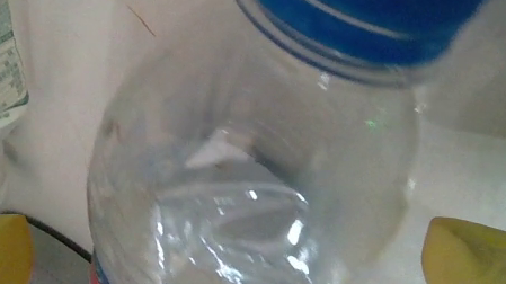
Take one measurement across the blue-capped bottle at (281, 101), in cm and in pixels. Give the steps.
Actual size ≈ 7.5 cm
Edges: (162, 47), (410, 161)
Size in pixels = sqrt((410 - 162)^2 + (161 - 47)^2) = 273 px
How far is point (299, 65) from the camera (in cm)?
10.6
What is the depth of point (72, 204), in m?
0.239
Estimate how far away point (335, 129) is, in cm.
10.9
